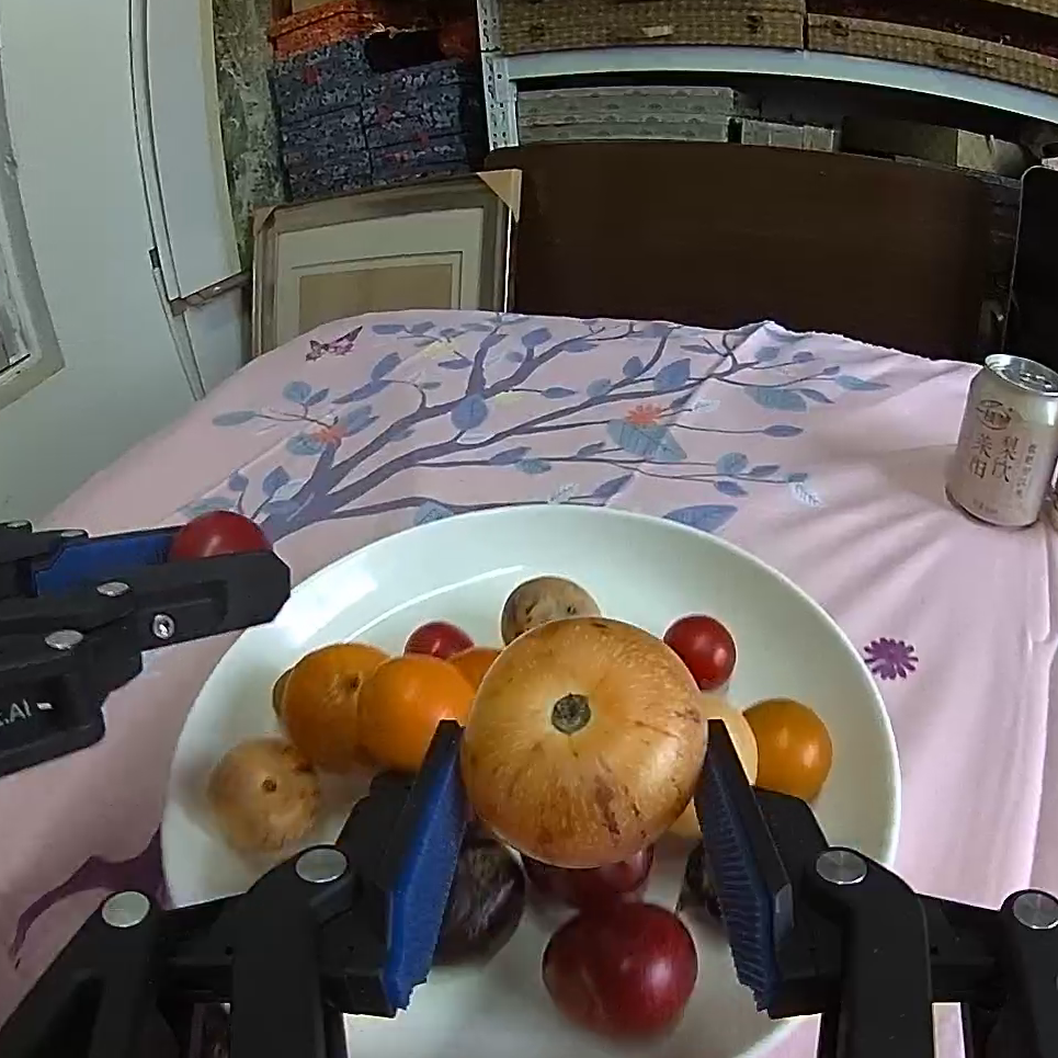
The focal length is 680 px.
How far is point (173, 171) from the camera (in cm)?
106.1
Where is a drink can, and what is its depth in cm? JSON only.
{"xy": [1015, 417], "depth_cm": 30.9}
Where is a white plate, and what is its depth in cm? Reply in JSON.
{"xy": [479, 1056], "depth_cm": 15.6}
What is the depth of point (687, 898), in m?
0.195
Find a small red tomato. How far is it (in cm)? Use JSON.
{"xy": [698, 640], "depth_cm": 25.3}
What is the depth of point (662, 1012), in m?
0.146
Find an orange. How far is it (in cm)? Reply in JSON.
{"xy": [412, 694], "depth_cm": 19.3}
